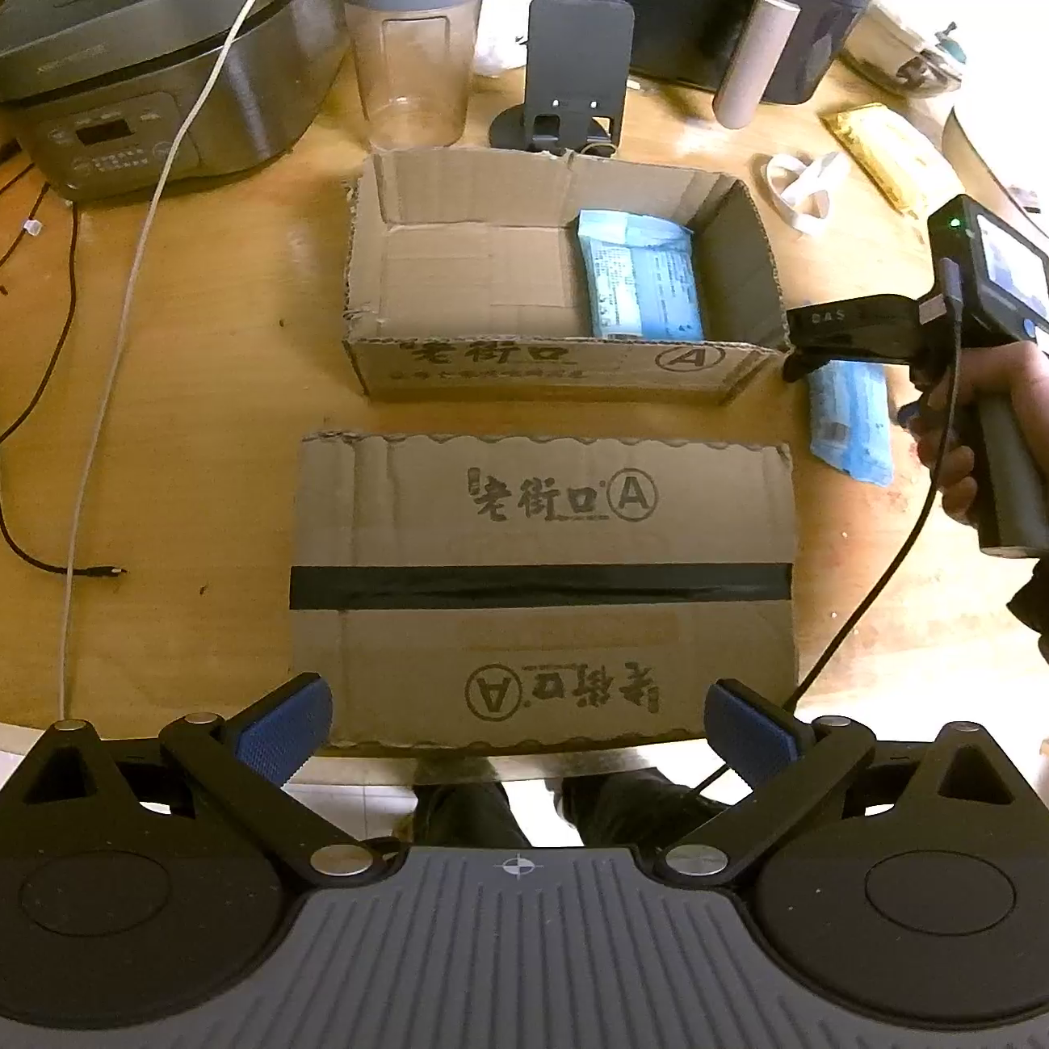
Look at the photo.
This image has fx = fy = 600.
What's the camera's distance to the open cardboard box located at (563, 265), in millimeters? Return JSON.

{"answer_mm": 342}

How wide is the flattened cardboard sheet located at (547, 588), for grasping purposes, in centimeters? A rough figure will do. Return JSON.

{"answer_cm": 12}

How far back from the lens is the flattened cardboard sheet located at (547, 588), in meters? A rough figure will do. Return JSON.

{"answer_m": 0.24}

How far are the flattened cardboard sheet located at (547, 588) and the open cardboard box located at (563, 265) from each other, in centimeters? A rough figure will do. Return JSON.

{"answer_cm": 22}

